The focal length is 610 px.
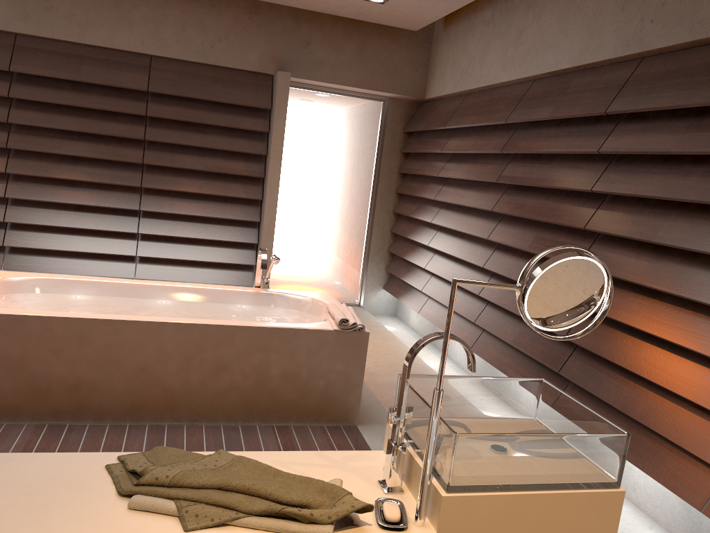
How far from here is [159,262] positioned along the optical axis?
17.0ft

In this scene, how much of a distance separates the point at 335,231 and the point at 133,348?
320 cm

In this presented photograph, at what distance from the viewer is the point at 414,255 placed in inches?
210

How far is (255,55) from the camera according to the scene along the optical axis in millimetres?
5084

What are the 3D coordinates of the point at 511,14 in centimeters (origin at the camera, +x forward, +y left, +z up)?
(412, -105, 169)

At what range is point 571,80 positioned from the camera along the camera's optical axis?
349 centimetres

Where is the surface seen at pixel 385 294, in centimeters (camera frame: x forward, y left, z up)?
(604, -30, -28)

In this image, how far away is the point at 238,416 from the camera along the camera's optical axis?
9.85 ft

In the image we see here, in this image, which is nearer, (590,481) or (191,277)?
(590,481)

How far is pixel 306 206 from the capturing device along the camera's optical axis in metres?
5.71

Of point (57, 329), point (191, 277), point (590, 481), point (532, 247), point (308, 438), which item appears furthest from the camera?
point (191, 277)

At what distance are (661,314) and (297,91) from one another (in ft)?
12.6

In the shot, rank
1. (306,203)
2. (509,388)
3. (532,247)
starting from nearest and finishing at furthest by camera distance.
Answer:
(509,388) → (532,247) → (306,203)

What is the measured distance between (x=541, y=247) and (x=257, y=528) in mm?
2690

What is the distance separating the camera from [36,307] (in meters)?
3.10

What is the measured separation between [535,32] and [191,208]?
2967mm

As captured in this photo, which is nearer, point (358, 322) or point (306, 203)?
point (358, 322)

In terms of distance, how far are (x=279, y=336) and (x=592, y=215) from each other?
167 centimetres

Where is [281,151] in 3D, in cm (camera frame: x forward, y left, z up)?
(503, 60, 94)

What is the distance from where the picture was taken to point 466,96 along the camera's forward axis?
15.9 ft

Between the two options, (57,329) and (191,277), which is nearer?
(57,329)

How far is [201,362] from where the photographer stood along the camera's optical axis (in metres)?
2.91

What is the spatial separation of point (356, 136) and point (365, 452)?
14.8 feet
